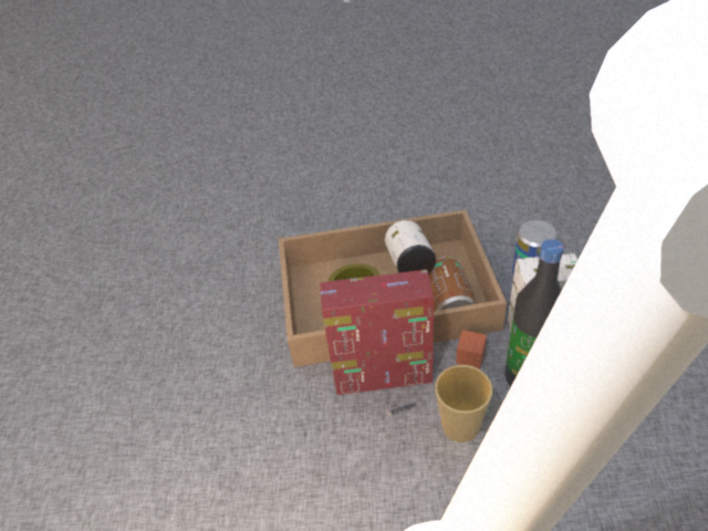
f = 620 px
From where the picture was taken, the can near (409, 248) is about 110.3 centimetres away.
From the viewpoint of this photo, the cup near (462, 396) is 98.1 centimetres away.
Of the box near (379, 331) and the surface at (14, 382), the one farther from the camera is the surface at (14, 382).
From the viewpoint of this photo, the block near (470, 349) is 104.0 centimetres away.
From the viewpoint of this photo, the surface at (481, 239) is 129.1 centimetres away.
